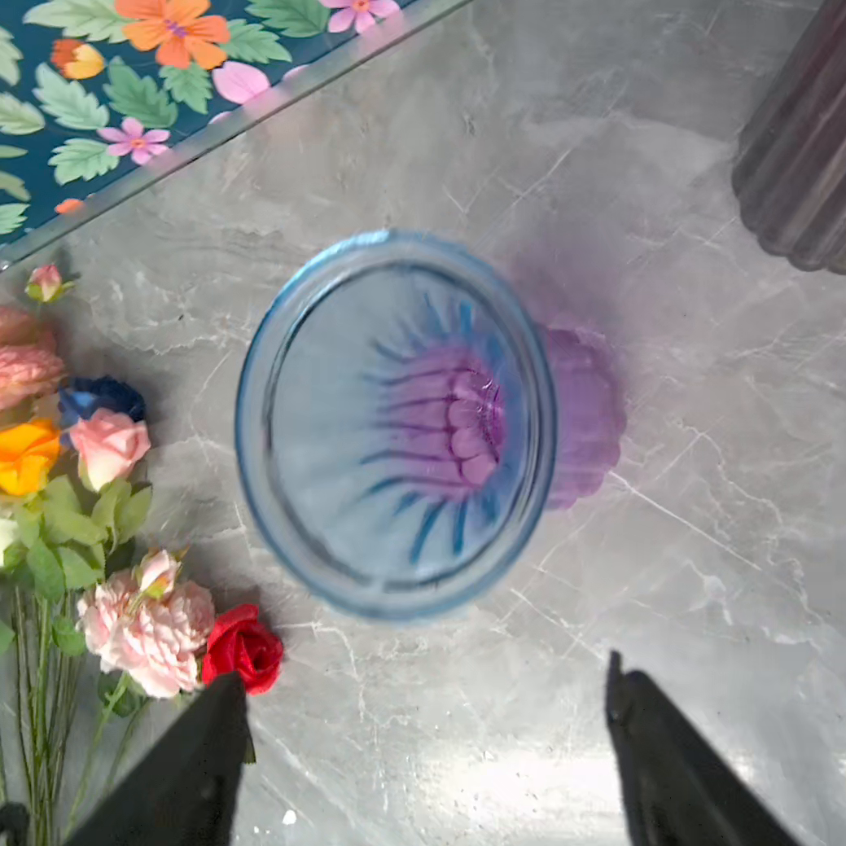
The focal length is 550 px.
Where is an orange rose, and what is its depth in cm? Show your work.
Position in the image: (17, 453)
Edge pixels: (9, 428), (24, 495)
Span in the image = sqrt((24 - 9)**2 + (495 - 428)**2) = 69 px
Physical span ~ 5.5 cm
Depth = focal length * physical span / span in the image = 550 * 5.5 / 69 = 43.8 cm
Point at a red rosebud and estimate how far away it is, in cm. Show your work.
Position in the image: (245, 650)
Edge pixels: (208, 639), (283, 657)
Span in the image = sqrt((283 - 208)**2 + (657 - 639)**2) = 77 px
Physical span ~ 5.6 cm
Depth = focal length * physical span / span in the image = 550 * 5.6 / 77 = 40.0 cm
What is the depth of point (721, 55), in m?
0.32
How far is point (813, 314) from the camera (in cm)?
29.8
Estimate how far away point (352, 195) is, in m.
0.42
